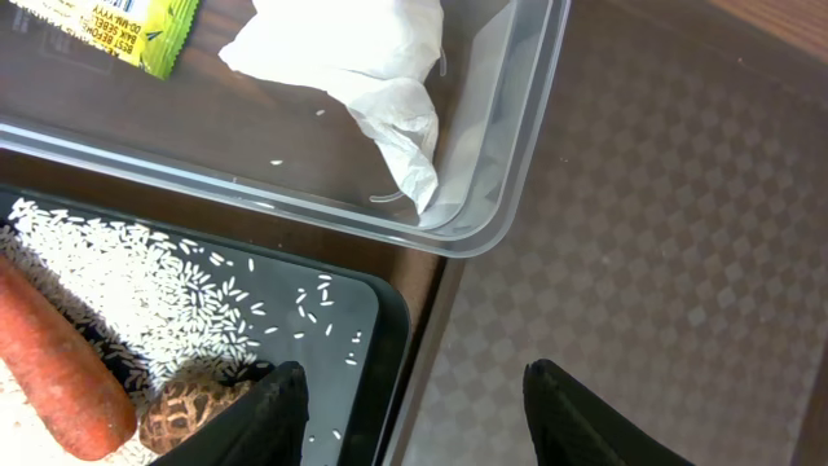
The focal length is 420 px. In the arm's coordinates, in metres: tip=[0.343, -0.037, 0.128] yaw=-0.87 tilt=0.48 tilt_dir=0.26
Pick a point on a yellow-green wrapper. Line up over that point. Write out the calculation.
Yellow-green wrapper: pixel (133, 27)
Going straight down, the gripper lands at: (360, 290)
Error right in the image ≈ -0.103 m
Error up in the image ≈ 0.123 m
Image right, in the arm's axes = (cos(yaw), sin(yaw)) = (cos(-0.87), sin(-0.87)) = (0.645, -0.764)
Image up, in the arm's axes = (-sin(yaw), cos(yaw)) = (0.764, 0.645)
Move = error right * image right + error up * image up = -0.103 * (0.645, -0.764) + 0.123 * (0.764, 0.645) = (0.028, 0.158) m
Goal = tip + move = (0.343, -0.037) + (0.028, 0.158) = (0.371, 0.121) m
Distance to move = sqrt(0.028^2 + 0.158^2) = 0.160 m
Lined up already (within 0.02 m)? 0.160 >= 0.02, so no
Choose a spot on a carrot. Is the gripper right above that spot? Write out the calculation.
Carrot: pixel (73, 390)
Going straight down, the gripper lands at: (360, 290)
Error right in the image ≈ -0.125 m
Error up in the image ≈ -0.036 m
Image right, in the arm's axes = (cos(yaw), sin(yaw)) = (cos(-0.87), sin(-0.87)) = (0.645, -0.764)
Image up, in the arm's axes = (-sin(yaw), cos(yaw)) = (0.764, 0.645)
Move = error right * image right + error up * image up = -0.125 * (0.645, -0.764) + (-0.036) * (0.764, 0.645) = (-0.108, 0.072) m
Goal = tip + move = (0.343, -0.037) + (-0.108, 0.072) = (0.235, 0.035) m
Distance to move = sqrt((-0.108)^2 + 0.072^2) = 0.130 m
Lined up (within 0.02 m)? 0.130 >= 0.02, so no
